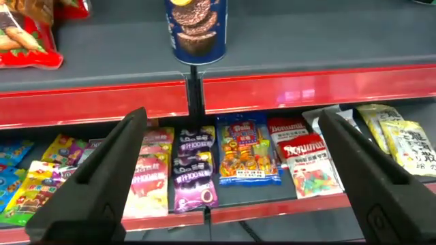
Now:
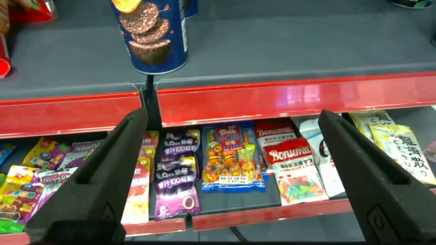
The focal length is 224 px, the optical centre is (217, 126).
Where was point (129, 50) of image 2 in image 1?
[175, 42]
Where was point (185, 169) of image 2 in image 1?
[202, 164]
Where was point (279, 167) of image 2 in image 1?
[294, 162]
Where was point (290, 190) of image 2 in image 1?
[305, 183]
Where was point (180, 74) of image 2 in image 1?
[222, 64]
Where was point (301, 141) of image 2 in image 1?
[314, 137]
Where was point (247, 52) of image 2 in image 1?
[280, 45]
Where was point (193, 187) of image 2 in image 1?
[210, 181]
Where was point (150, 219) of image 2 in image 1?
[170, 212]
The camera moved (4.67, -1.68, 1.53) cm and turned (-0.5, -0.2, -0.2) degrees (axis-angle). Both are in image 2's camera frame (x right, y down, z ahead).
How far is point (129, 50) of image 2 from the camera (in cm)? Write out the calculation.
Match in image 1: (175, 42)
Lens distortion: small
With the camera's turn undone = (175, 42) rotated by (0.5, 0.2, 0.2) degrees = (176, 40)
Parallax in x = 176 - 129 = 47 px
Pixels from centre = 176 - 217 = -41 px
Depth = (focal length · move right - pixels from centre · move ahead) / parallax = (224 · 4.67 - (-41) · 1.53) / 47 = (1046.08 - (-62.73)) / 47 = 1108.81 / 47 = 23.6 cm
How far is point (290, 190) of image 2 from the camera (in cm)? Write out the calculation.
Match in image 1: (305, 183)
Lens distortion: small
With the camera's turn undone = (305, 183) rotated by (0.5, 0.2, 0.2) degrees = (306, 181)
Parallax in x = 306 - 290 = 16 px
Pixels from centre = 306 - 217 = 89 px
Depth = (focal length · move right - pixels from centre · move ahead) / parallax = (224 · 4.67 - 89 · 1.53) / 16 = (1046.08 - 136.17) / 16 = 909.91 / 16 = 56.9 cm
